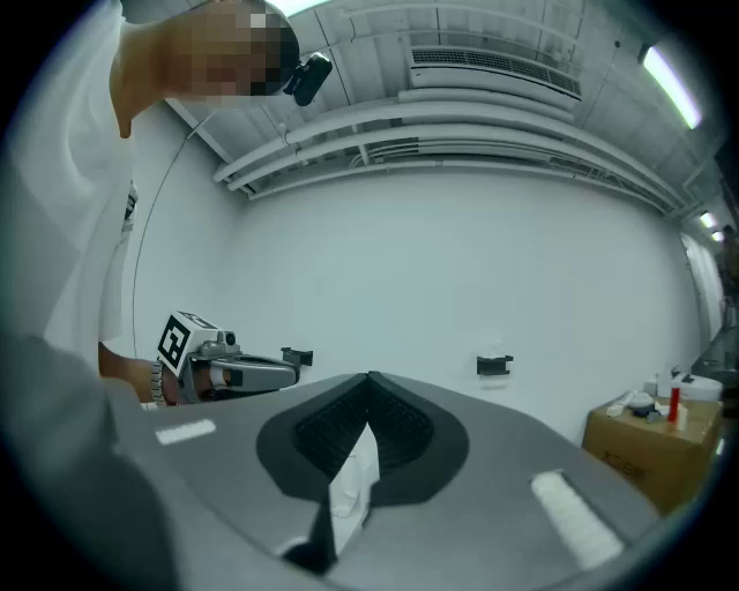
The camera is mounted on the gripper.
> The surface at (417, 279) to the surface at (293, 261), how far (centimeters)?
Just about 94.9 cm.
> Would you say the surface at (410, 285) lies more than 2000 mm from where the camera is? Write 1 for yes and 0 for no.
0
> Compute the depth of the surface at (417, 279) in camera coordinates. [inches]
The depth is 41.3 in.
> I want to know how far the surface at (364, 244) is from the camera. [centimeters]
119.9 cm, roughly.
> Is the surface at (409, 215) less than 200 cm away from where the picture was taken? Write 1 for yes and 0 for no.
1
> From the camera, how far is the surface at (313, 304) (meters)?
I'd say 1.169 m.
